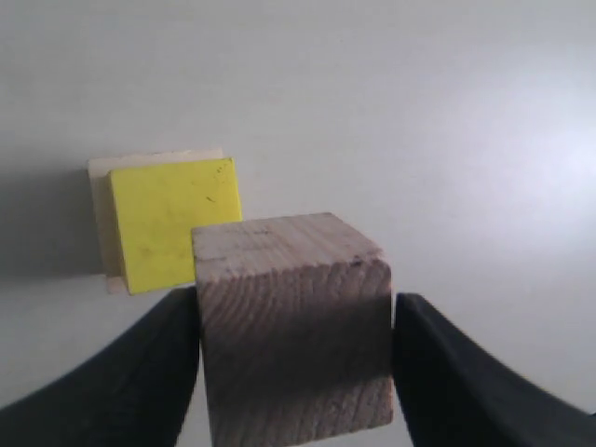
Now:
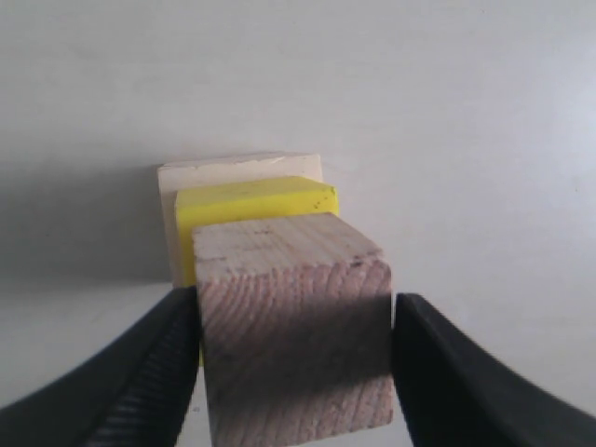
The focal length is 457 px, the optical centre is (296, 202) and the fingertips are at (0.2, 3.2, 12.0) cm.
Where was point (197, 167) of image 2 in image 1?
[121, 157]
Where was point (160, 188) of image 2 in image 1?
[91, 182]
